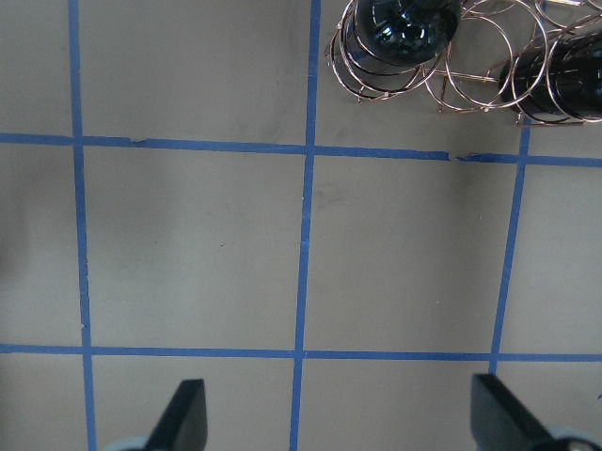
Work out how far left or right the bottle at (x=576, y=65) is from the claw. Use inches. A rough figure will do. Reply in plain English.
To line the gripper up with the bottle at (x=576, y=65), it needs to move 8 inches to the right.

Up or down, in the image from the gripper's camera, to point the fingers at the bottle at (x=576, y=65)? Reply in plain English.
To point straight at the bottle at (x=576, y=65), the robot's hand shifts in its camera picture up.

Depth of the bottle at (x=576, y=65) from the viewer? Use inches. A rough figure will do. Reply in plain English.
From the lens, the bottle at (x=576, y=65) is about 13 inches away.

